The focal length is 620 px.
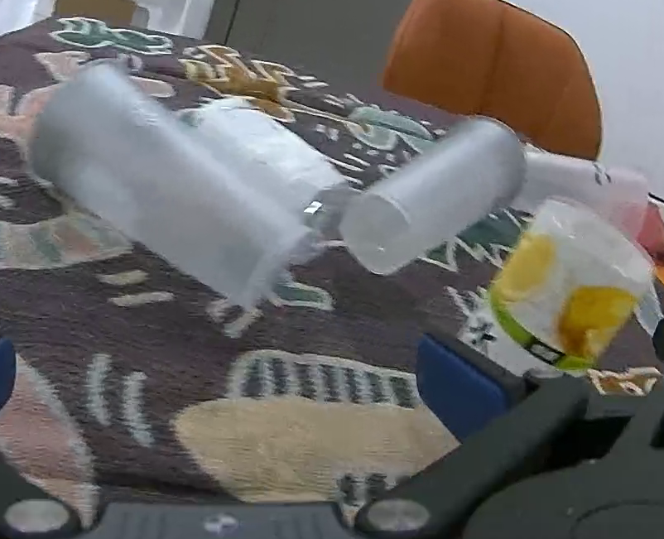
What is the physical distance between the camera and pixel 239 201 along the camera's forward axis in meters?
0.312

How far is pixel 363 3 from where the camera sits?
1.784 meters

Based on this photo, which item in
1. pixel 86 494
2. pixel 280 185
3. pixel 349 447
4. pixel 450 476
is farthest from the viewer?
pixel 280 185

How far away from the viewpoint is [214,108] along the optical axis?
0.361 m

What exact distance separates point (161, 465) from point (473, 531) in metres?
0.189

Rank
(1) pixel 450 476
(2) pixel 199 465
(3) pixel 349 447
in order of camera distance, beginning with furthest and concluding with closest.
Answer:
1. (3) pixel 349 447
2. (2) pixel 199 465
3. (1) pixel 450 476

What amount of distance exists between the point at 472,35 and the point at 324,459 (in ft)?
2.880

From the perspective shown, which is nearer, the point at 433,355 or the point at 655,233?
the point at 433,355

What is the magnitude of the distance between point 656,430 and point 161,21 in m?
1.842

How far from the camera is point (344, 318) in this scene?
0.352 m

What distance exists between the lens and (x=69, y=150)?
297mm

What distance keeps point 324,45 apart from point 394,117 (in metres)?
1.311

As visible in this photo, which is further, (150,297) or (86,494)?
(150,297)

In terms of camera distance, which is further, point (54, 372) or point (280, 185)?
point (280, 185)

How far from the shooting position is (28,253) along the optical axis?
28.8 centimetres

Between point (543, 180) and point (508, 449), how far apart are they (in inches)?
20.77

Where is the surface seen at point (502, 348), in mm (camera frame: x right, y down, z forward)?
(73, 34, 253)

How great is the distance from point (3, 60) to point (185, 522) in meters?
0.500

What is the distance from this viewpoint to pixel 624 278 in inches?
9.09

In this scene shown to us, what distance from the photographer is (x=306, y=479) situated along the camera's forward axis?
25.3 cm

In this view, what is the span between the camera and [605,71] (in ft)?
4.459

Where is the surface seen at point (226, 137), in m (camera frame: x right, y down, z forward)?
(-0.060, -0.076, 0.345)

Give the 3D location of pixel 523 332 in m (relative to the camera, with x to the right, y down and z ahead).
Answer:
(0.079, 0.027, 0.246)
